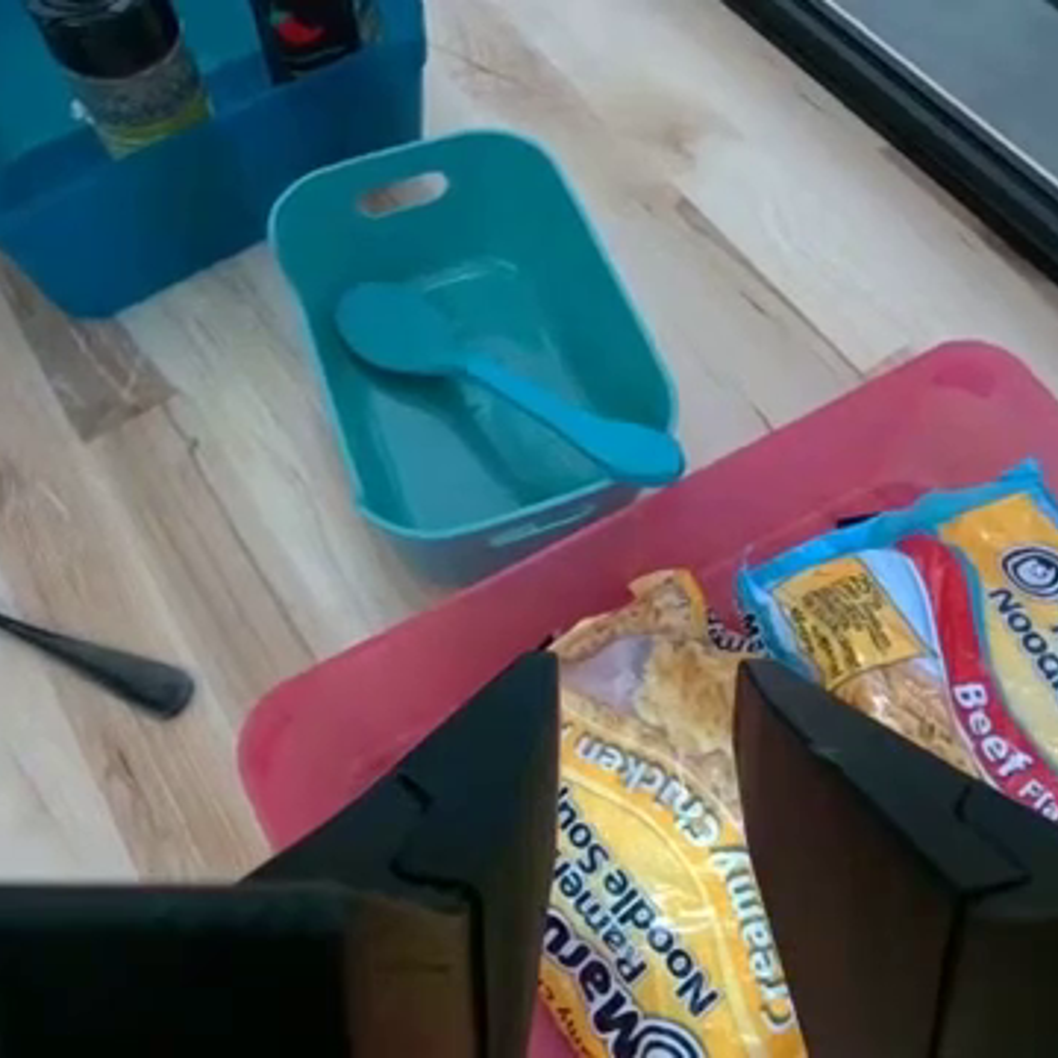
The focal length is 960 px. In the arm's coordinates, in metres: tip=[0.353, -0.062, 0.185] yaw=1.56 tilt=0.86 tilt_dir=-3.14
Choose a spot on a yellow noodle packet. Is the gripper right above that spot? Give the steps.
Yellow noodle packet: pixel (656, 853)
Where the gripper would land: (611, 892)
Error right in the picture ≈ 0.012 m
Error up in the picture ≈ 0.010 m
Picture right, in the arm's axes = (cos(yaw), sin(yaw)) = (cos(1.56), sin(1.56)) = (0.011, 1.000)
Picture up, in the arm's axes = (-sin(yaw), cos(yaw)) = (-1.000, 0.011)
Move = error right × picture right + error up × picture up = 0.012 × (0.011, 1.000) + 0.010 × (-1.000, 0.011) = (-0.010, 0.012) m
New position = tip + move = (0.353, -0.062) + (-0.010, 0.012) = (0.343, -0.050) m
Distance to move = √((-0.010)² + 0.012²) = 0.016 m
Lined up (within 0.02 m)? 0.016 < 0.02, so yes
